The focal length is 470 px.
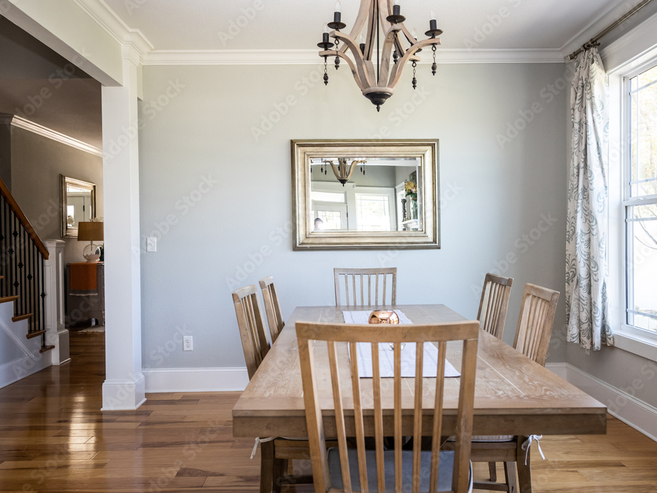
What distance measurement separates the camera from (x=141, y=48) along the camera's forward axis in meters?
3.38

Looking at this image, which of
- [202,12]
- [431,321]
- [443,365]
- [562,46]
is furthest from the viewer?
[562,46]

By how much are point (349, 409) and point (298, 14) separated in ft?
8.38

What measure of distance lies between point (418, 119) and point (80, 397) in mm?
3281

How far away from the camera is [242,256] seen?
3582mm

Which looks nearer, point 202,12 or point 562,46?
point 202,12

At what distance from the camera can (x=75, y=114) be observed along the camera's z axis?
5.15 metres

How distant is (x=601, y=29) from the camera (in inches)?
119

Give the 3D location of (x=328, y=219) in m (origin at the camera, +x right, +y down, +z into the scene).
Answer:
(0.00, -0.21, 3.59)

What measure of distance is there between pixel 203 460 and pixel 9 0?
2353 mm

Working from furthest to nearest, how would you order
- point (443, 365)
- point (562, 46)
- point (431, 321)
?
1. point (562, 46)
2. point (431, 321)
3. point (443, 365)

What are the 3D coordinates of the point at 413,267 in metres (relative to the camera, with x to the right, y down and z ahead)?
(0.66, 0.16, 3.60)

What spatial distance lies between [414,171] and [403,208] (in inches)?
11.9

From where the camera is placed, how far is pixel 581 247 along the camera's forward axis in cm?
305

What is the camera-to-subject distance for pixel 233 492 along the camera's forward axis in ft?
7.00

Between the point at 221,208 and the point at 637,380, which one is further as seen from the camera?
the point at 221,208

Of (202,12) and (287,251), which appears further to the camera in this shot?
(287,251)

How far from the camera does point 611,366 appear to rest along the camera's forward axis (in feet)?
9.84

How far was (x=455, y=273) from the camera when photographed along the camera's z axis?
3593mm

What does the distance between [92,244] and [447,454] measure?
20.5 ft

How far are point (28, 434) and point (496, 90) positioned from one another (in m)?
3.92

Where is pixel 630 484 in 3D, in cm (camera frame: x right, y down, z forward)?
(140, 110, 213)

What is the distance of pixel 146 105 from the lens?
3.57m
